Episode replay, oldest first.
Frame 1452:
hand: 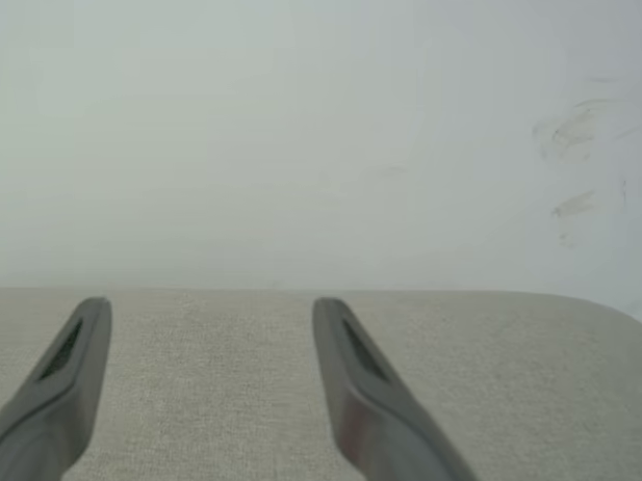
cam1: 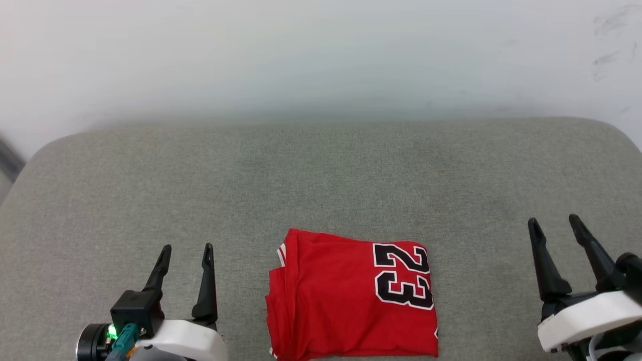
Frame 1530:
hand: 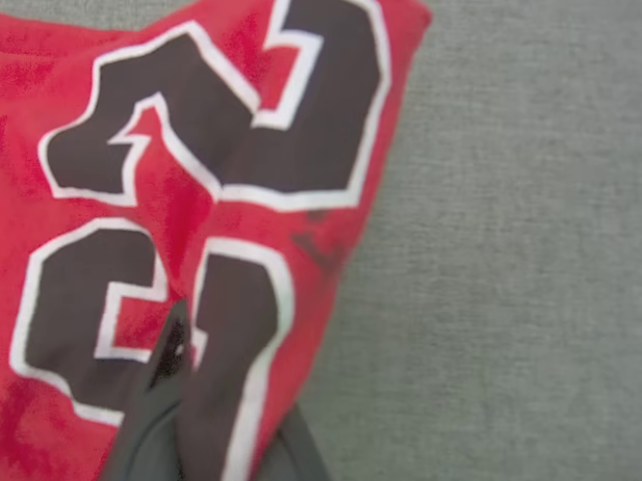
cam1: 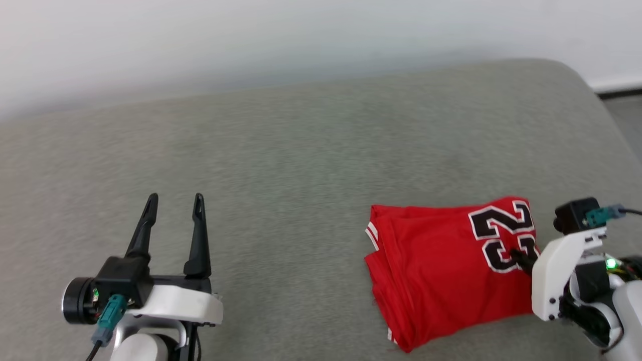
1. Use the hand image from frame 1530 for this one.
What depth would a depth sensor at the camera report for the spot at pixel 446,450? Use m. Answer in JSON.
{"value_m": 0.148}
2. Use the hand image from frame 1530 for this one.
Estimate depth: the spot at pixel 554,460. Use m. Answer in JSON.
{"value_m": 0.151}
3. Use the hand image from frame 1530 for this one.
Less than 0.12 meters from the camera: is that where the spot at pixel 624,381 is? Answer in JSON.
{"value": false}
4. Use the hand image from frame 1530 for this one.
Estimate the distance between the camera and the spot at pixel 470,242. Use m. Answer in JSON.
{"value_m": 0.160}
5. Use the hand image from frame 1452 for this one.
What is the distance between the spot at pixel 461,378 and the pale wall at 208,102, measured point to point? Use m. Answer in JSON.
{"value_m": 0.407}
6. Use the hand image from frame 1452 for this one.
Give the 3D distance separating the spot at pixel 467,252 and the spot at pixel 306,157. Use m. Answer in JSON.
{"value_m": 0.240}
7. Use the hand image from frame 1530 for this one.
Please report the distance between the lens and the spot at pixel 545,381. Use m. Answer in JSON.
{"value_m": 0.155}
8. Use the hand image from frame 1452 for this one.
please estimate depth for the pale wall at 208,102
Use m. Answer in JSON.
{"value_m": 0.596}
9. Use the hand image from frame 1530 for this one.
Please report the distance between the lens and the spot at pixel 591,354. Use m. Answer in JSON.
{"value_m": 0.158}
